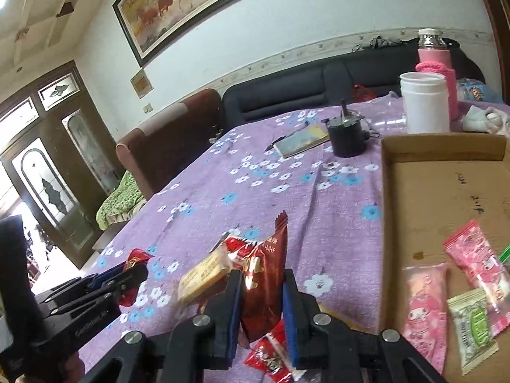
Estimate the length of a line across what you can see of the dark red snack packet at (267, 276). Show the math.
Physical span: about 2.0 cm
Endpoints: (243, 274), (283, 278)
Span in pixels = sqrt((283 - 243)^2 + (278 - 274)^2) = 40 px
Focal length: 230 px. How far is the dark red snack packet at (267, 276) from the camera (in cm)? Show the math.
Depth = focal length * physical span / span in pixels = 230 * 2.0 / 40 = 11.5 cm
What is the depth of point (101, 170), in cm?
263.0
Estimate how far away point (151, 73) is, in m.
1.832
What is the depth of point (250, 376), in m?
0.145
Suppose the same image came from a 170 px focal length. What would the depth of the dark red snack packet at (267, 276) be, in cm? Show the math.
Depth = focal length * physical span / span in pixels = 170 * 2.0 / 40 = 8.5 cm
